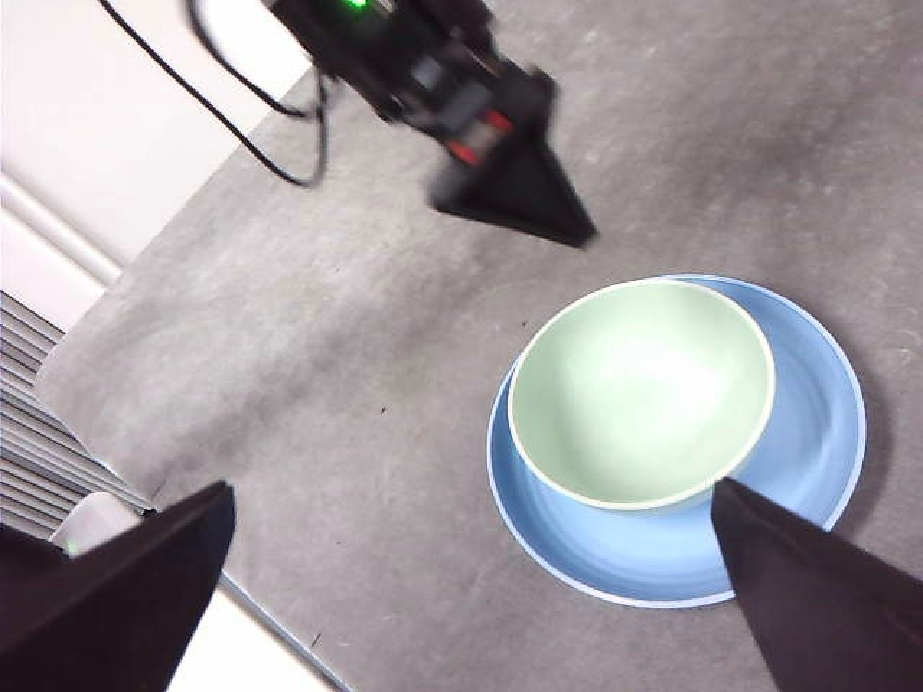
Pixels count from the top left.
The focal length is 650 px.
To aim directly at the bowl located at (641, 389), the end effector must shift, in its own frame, down.
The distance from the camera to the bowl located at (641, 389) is 39.6 cm.
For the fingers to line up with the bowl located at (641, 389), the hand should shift 10.2 cm to the right.
